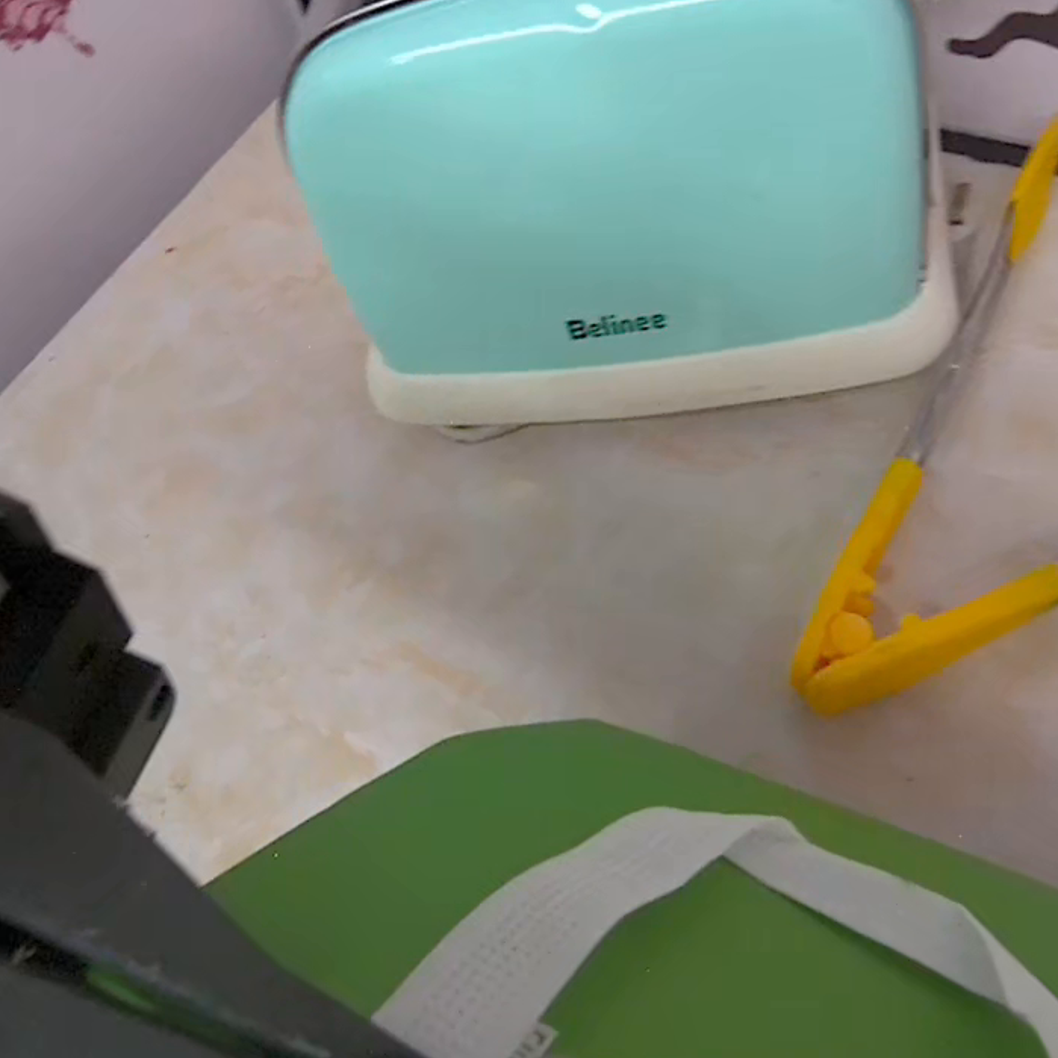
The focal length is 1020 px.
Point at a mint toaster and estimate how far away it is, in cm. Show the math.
Position in the image: (601, 91)
Edges: (282, 118), (923, 49)
Size in the image = sqrt((923 - 282)**2 + (118 - 49)**2) = 645 px
True size ~ 23.7 cm
Distance from the camera = focal length * true size / size in the image = 1020 * 23.7 / 645 = 37.5 cm
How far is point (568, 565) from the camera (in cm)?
47.8
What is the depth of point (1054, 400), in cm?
45.6
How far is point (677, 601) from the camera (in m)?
0.454
